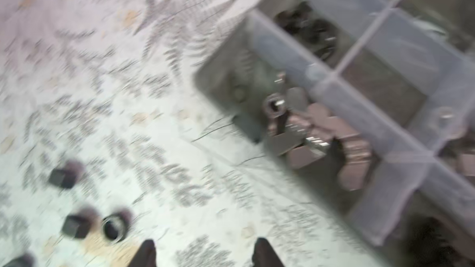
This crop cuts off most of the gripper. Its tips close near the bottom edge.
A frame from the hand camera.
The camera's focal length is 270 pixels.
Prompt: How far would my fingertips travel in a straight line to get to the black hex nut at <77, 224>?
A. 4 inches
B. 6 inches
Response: B

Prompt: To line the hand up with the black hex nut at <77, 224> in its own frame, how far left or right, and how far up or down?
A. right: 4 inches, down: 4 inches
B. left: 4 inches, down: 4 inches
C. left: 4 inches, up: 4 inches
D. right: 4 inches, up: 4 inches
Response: B

